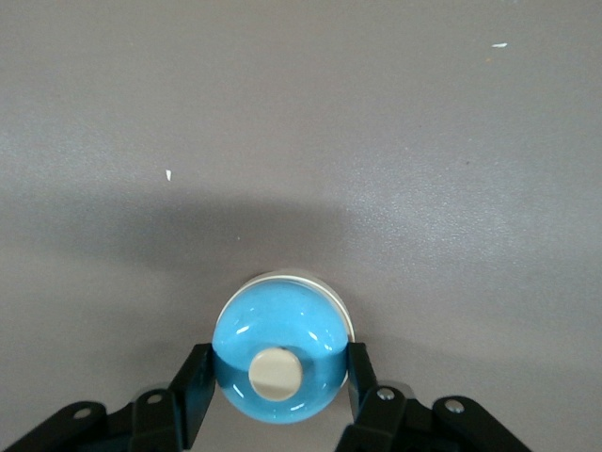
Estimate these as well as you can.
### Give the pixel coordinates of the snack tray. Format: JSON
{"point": null}

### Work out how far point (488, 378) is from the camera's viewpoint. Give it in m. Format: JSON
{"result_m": 0.168}

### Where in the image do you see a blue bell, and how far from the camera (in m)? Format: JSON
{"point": [277, 363], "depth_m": 0.128}

